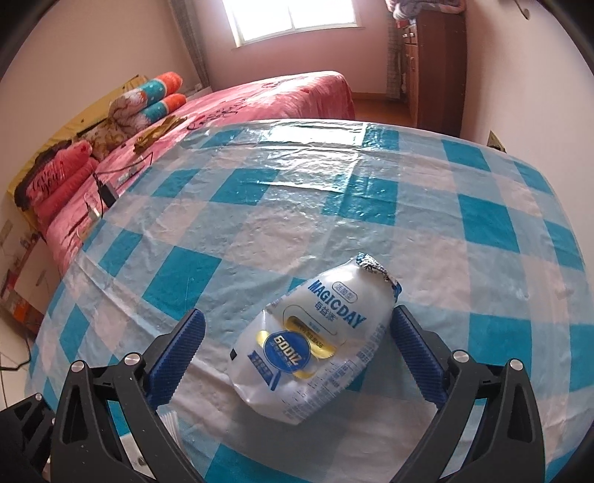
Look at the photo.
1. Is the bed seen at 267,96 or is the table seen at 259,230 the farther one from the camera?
That's the bed.
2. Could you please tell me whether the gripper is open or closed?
Open
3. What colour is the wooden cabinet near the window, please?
Brown
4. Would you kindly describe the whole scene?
A gripper is reaching over a table covered with a shiny checked cloth, with a printed packet lying between its fingers. Behind the table is a bed with rolled-up bedding on it. A bright window and a wooden cabinet are at the far end of the room.
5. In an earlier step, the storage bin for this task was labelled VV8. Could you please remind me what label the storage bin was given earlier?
VV8
